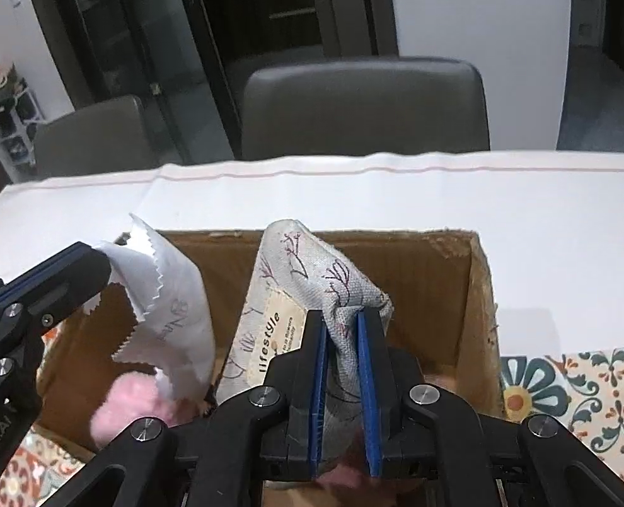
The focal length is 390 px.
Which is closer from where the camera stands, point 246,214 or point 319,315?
point 319,315

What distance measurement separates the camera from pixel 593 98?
1.778 m

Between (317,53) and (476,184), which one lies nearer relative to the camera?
(476,184)

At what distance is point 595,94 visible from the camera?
1.799 meters

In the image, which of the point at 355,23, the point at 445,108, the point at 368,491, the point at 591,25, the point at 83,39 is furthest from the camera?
the point at 591,25

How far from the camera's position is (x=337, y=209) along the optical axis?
453mm

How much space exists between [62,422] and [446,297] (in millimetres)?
244

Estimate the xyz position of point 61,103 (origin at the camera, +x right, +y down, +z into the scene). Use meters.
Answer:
(-1.304, -0.723, 1.582)

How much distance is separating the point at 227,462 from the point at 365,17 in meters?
1.377

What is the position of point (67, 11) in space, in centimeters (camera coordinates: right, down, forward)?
(-118.9, -108.7, 129.3)

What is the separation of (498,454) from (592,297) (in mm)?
313

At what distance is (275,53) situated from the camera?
2.998 m

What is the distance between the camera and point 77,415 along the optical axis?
0.636 feet

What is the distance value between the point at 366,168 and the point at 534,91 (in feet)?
3.310

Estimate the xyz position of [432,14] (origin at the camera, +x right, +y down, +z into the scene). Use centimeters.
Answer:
(36.6, -73.9, 100.0)

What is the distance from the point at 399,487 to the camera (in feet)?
0.746

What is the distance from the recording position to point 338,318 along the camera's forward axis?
0.397 ft

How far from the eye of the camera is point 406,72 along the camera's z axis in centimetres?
47.2

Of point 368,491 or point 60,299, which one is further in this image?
point 368,491

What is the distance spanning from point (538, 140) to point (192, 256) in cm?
141.2

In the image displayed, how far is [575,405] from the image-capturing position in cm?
23.4

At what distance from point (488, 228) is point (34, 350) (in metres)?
0.398

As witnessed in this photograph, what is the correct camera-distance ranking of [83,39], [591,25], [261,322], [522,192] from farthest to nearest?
[591,25]
[83,39]
[522,192]
[261,322]
